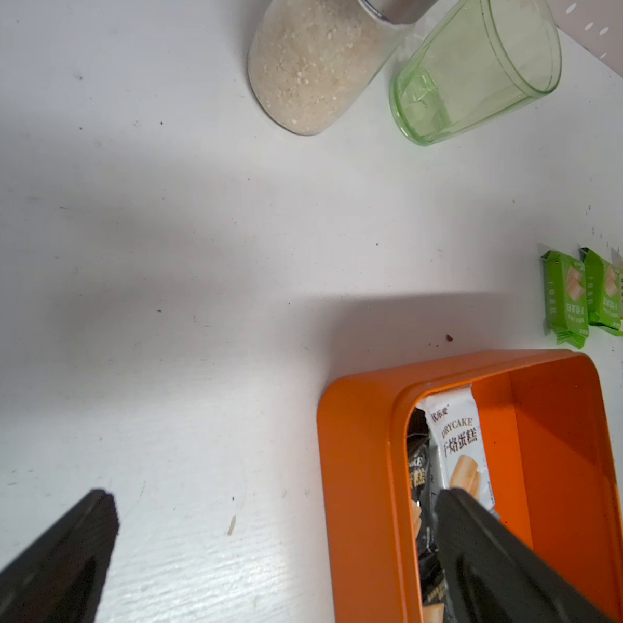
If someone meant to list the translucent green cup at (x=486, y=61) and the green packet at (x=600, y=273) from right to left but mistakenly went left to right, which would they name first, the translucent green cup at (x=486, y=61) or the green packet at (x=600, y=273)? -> the translucent green cup
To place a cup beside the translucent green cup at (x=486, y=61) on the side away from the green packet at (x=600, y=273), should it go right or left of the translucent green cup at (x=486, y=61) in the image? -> left
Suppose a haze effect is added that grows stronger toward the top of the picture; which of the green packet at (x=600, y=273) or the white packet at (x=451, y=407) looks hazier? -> the green packet
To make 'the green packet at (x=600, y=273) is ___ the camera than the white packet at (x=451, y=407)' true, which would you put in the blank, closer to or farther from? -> farther from
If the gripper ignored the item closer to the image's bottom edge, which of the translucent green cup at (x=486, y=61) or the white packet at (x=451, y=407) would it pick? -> the translucent green cup
